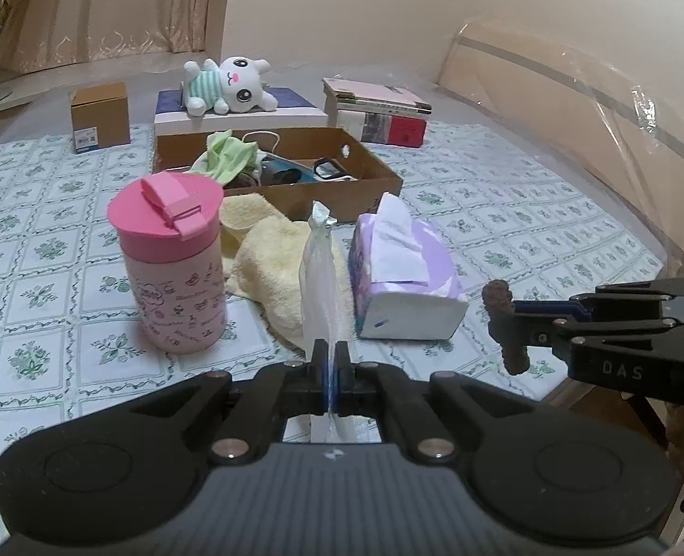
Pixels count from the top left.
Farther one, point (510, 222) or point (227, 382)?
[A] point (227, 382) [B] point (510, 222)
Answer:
B
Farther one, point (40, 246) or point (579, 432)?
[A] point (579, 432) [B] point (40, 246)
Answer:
B
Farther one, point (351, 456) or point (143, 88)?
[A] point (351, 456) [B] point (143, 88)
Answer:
B
